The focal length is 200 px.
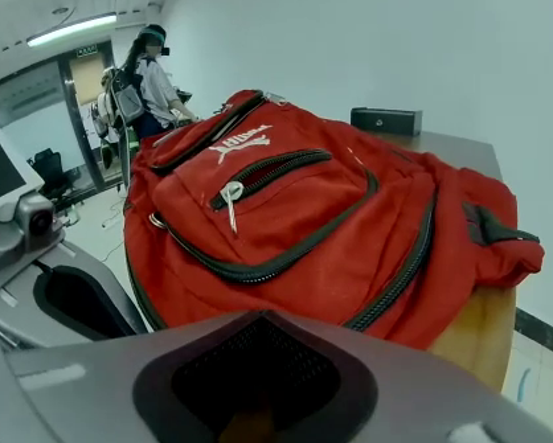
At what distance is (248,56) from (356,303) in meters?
1.636

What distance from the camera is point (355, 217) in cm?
15.7

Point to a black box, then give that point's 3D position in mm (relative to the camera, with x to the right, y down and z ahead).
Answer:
(385, 122), at (376, -336, 600)

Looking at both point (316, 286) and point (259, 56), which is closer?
point (316, 286)

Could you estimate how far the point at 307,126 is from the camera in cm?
22.9

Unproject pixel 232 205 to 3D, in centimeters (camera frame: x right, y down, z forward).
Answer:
(-3.3, -1.2, 14.7)

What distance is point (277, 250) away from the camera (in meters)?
0.143

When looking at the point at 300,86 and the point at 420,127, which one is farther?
the point at 300,86

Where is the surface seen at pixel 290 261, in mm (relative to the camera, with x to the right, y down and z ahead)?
(10, 28, 137)

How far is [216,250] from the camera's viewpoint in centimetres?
13.8

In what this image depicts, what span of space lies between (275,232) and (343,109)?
97.5cm

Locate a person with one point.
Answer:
[151, 82]

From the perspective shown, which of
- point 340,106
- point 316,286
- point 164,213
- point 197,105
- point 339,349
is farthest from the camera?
point 197,105

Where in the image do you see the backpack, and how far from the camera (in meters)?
(303, 229), 0.151 meters

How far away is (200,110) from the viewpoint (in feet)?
6.916

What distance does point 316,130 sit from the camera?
22.7 centimetres

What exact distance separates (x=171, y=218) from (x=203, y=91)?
2.312 metres

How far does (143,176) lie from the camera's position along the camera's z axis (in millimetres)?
244

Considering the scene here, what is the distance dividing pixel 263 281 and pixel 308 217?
0.194ft

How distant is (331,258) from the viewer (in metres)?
0.132
